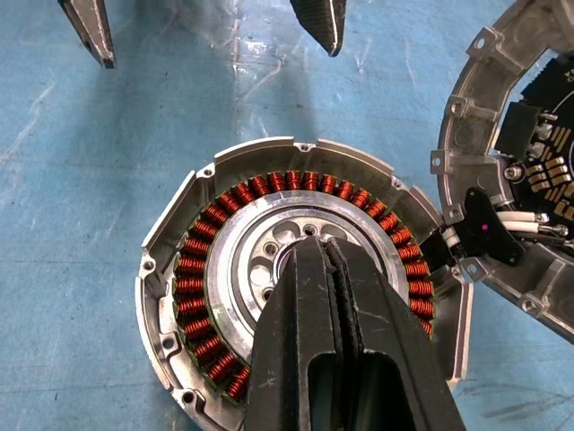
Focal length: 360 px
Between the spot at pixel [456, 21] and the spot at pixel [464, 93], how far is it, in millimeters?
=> 223
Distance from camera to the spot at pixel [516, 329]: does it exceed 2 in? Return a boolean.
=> true
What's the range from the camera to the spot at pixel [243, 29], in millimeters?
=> 218
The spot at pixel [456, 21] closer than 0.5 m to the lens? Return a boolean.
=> true
